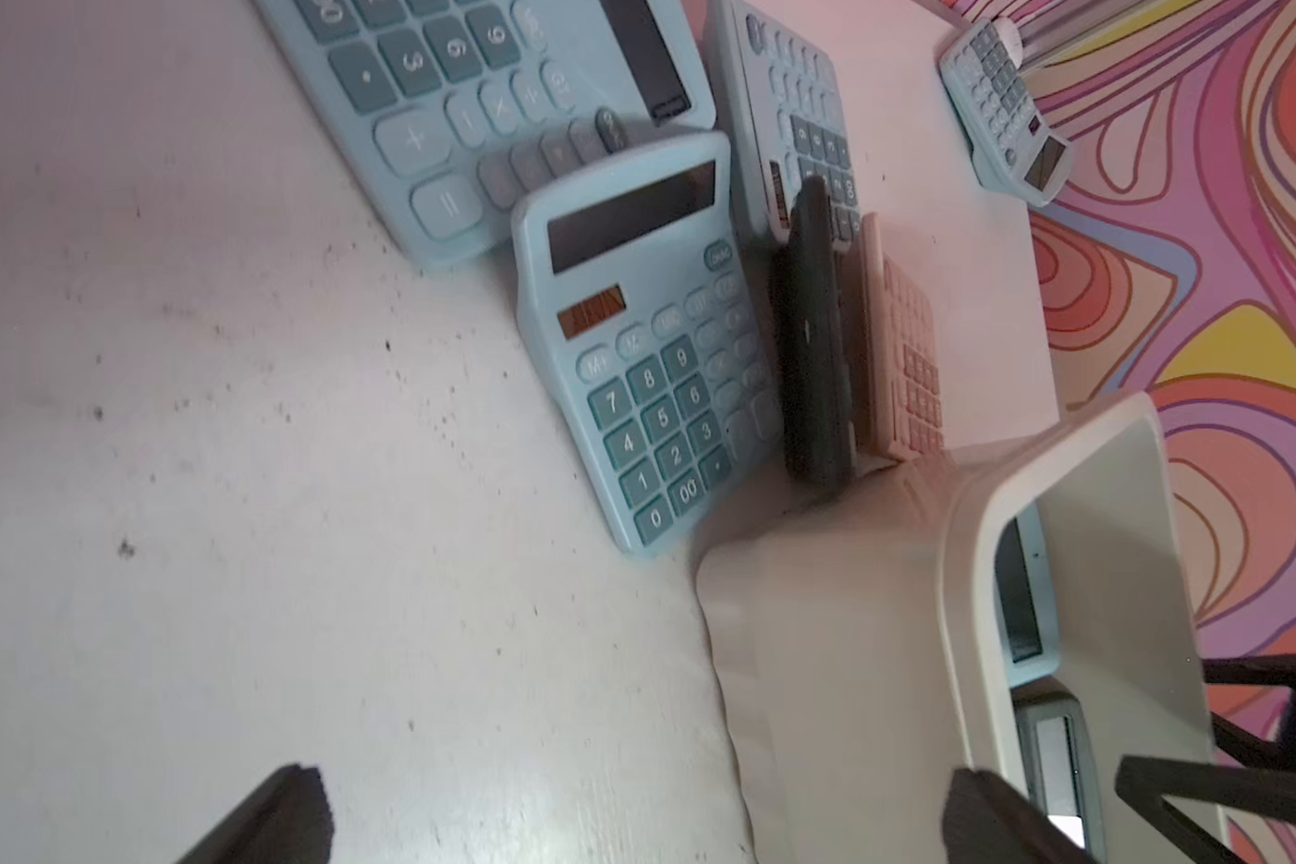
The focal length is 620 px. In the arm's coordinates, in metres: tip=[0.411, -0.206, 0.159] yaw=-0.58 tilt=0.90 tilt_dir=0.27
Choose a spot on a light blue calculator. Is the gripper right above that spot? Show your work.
Light blue calculator: pixel (638, 328)
Going straight down, the gripper lands at: (392, 679)
Offset right in the image ≈ 0.080 m
Offset up in the image ≈ 0.124 m
Image right, in the arm's axes = (cos(yaw), sin(yaw)) = (cos(-0.58), sin(-0.58)) = (0.836, -0.548)
Image up, in the arm's axes = (-sin(yaw), cos(yaw)) = (0.548, 0.836)
Move = offset right × image right + offset up × image up = 0.080 × (0.836, -0.548) + 0.124 × (0.548, 0.836) = (0.135, 0.060) m
Target = tip + move = (0.411, -0.206) + (0.135, 0.060) = (0.546, -0.146) m
Distance to move = √(0.135² + 0.060²) = 0.148 m
Lined up (within 0.02 m)? 0.148 ≥ 0.02, so no
